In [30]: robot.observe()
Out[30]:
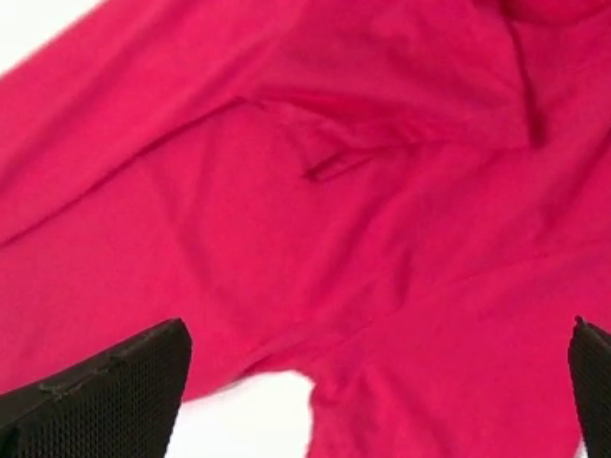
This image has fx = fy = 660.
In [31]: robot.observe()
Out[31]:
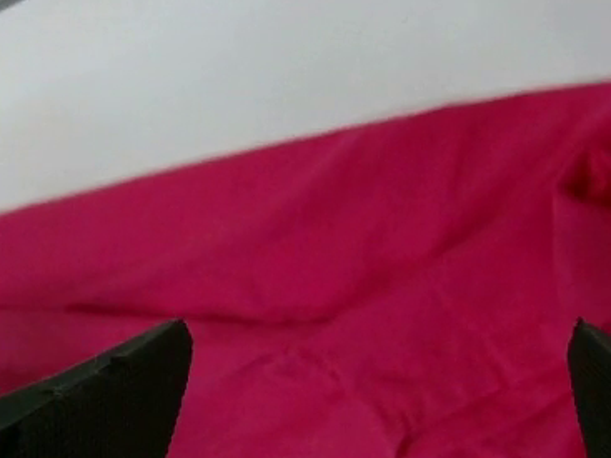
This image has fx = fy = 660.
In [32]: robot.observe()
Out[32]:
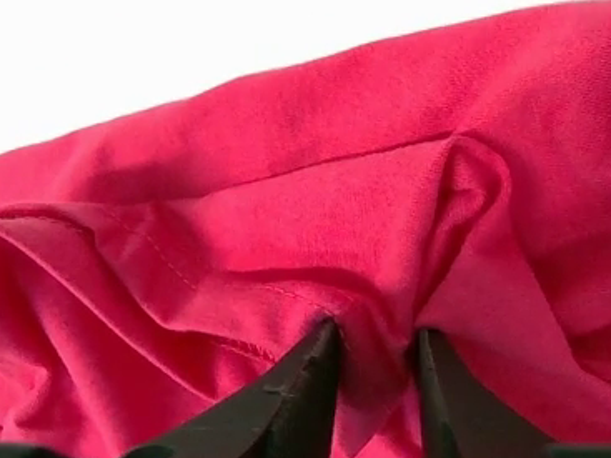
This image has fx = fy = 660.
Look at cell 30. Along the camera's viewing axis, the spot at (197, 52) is 45 centimetres out.
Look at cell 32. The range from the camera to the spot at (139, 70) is 18 centimetres.
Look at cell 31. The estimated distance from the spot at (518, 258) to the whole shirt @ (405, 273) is 6 centimetres.
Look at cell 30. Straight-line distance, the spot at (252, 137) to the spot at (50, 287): 22 centimetres.
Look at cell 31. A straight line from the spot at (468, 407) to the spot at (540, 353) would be 4 centimetres long.
